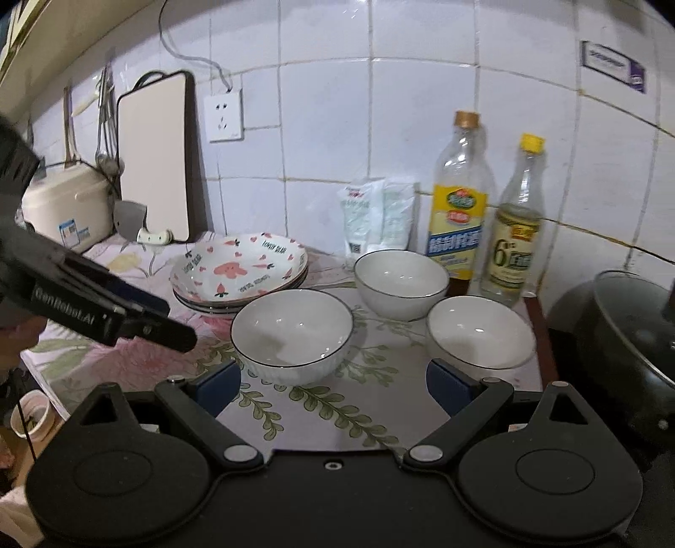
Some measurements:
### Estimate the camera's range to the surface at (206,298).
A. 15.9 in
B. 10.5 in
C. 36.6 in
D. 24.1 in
A.

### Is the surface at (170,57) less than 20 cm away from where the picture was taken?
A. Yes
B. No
B.

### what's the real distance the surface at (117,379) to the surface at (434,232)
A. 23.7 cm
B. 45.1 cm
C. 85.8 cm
B.

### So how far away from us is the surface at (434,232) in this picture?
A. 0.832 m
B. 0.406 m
B.

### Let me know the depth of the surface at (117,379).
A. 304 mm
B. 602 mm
A.

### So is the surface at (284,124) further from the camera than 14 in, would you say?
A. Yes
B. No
A.

